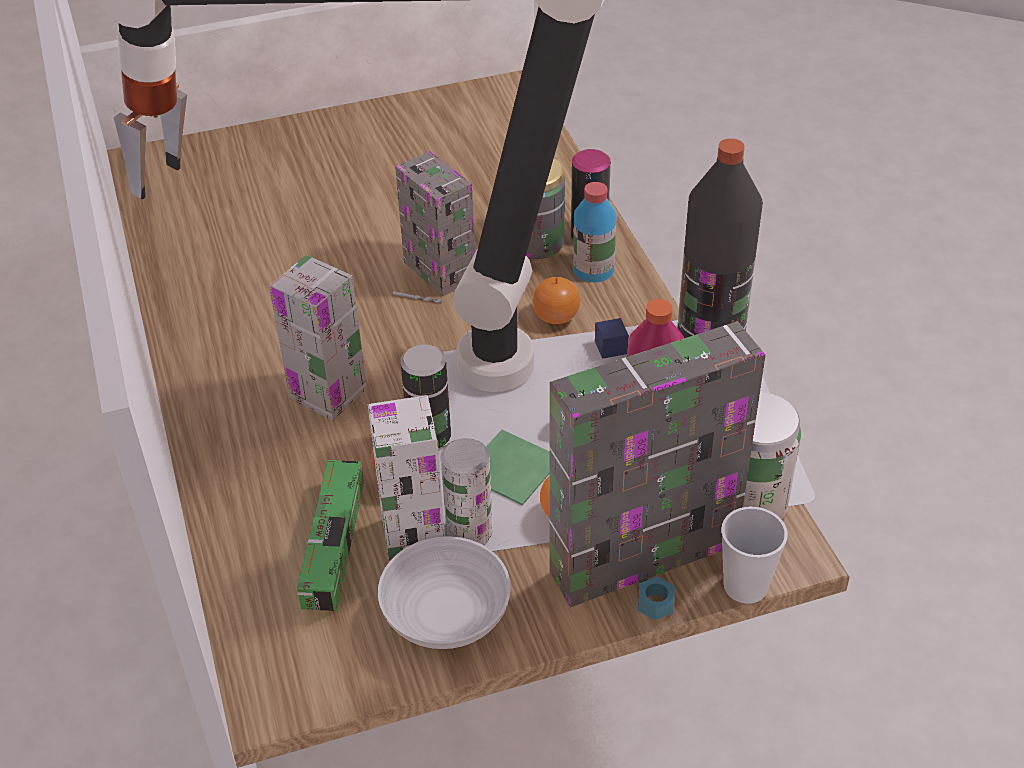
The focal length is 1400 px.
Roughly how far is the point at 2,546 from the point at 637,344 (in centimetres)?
141.9

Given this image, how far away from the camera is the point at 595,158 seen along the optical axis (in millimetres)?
1903

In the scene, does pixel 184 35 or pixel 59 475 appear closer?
pixel 184 35

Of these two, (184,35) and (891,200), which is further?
(891,200)

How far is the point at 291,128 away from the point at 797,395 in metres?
1.141

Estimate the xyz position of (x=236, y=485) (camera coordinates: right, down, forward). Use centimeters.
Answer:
(-32.9, 12.1, 166.9)

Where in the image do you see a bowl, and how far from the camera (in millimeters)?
[444, 592], 1545 millimeters

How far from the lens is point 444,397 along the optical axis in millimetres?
1652

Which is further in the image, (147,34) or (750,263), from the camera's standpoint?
(750,263)

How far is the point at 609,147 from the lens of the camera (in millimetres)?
3362

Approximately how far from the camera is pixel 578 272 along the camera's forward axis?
1.924m

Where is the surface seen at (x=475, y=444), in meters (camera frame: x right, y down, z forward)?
(-0.040, 0.066, 1.524)

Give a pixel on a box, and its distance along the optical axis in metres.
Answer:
(407, 471), 1.479 metres

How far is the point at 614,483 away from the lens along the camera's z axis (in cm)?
141.6

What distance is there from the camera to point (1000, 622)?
2.355 metres

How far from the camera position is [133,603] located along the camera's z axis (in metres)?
2.415

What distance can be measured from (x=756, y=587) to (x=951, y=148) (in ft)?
7.008

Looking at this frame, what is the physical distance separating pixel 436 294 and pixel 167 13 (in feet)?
1.752

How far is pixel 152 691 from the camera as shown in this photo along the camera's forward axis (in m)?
2.287
